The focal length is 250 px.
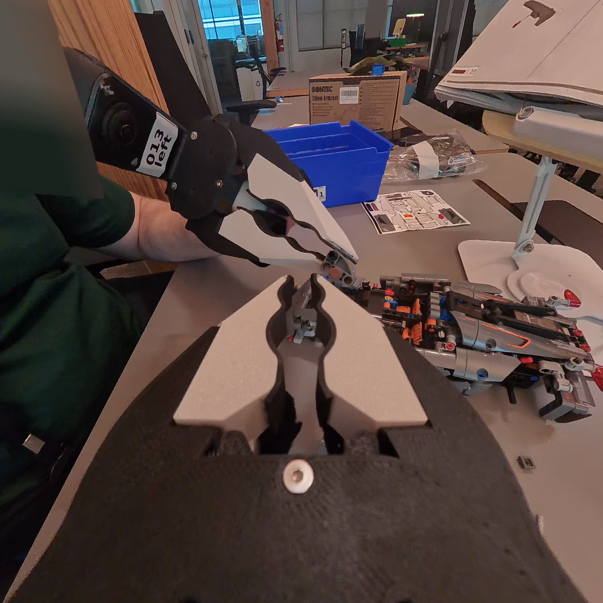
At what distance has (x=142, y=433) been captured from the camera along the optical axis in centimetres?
6.0

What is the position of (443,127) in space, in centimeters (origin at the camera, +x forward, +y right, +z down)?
(84.0, 47.2, -57.6)

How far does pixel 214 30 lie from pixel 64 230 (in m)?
6.725

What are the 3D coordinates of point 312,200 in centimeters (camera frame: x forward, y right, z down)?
(17.1, 0.8, -6.8)

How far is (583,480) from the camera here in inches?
7.44

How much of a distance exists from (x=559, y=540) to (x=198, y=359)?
263 millimetres

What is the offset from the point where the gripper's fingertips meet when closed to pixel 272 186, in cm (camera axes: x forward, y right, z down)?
(2.5, -2.1, -6.6)

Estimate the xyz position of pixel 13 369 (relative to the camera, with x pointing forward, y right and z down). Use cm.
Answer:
(20.7, -23.5, 5.6)

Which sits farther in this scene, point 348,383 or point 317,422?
point 317,422

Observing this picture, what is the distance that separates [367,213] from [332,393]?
0.474 metres

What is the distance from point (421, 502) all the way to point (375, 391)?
2.7 centimetres

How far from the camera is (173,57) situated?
1.048 metres

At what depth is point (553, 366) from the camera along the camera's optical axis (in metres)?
0.206

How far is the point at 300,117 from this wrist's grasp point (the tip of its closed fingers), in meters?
1.216

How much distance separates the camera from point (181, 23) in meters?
3.685

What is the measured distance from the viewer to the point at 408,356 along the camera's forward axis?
0.269 feet

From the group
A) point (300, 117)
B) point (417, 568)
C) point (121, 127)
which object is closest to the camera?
point (417, 568)

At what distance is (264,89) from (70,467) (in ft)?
15.125

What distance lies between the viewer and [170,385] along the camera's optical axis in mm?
72

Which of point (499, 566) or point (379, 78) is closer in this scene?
point (499, 566)

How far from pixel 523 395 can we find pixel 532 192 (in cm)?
22.5

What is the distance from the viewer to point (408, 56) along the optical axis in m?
4.242

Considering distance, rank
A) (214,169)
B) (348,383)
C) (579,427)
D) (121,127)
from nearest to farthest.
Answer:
(348,383) < (121,127) < (214,169) < (579,427)

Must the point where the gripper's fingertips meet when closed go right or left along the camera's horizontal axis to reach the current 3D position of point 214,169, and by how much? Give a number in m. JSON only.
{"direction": "left", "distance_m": 0.064}

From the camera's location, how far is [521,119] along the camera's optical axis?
247 mm

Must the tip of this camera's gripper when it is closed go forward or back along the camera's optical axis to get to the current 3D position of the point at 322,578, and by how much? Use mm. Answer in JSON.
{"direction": "back", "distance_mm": 114}

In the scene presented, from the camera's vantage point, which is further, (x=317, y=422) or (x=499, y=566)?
(x=317, y=422)
